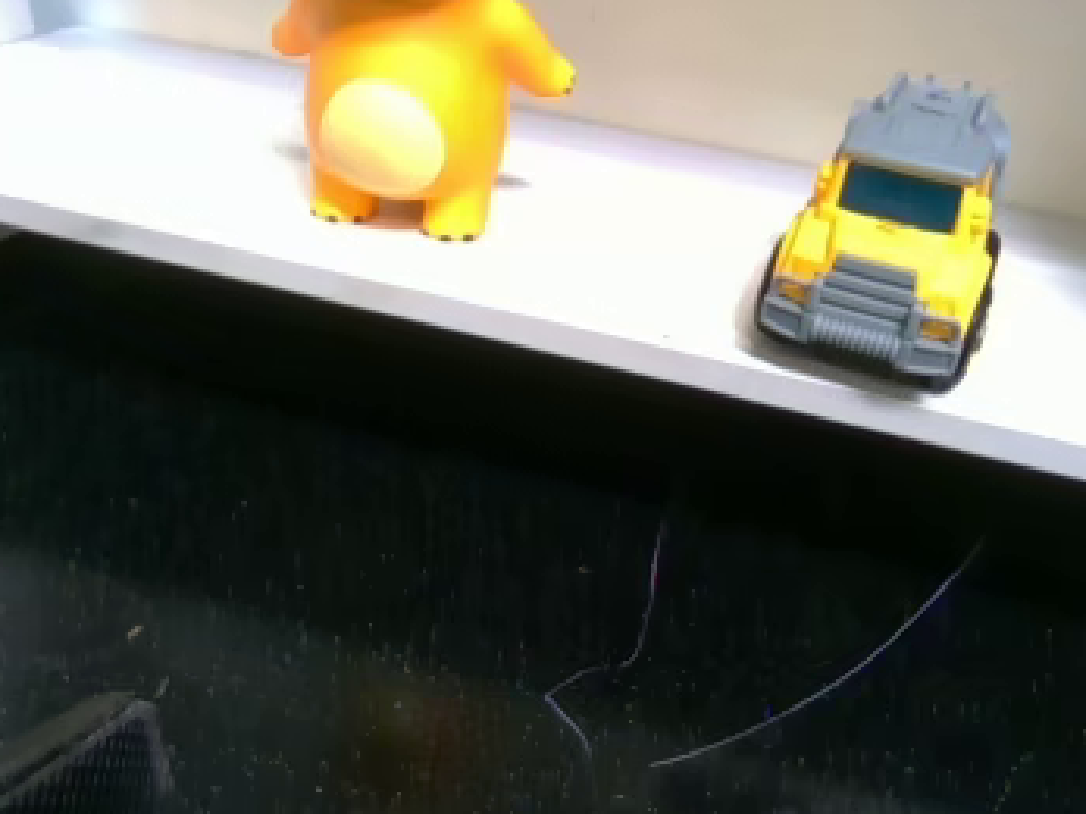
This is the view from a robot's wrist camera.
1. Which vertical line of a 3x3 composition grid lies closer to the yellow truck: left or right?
Right
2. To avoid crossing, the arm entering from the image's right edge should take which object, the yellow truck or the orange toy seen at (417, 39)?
The yellow truck
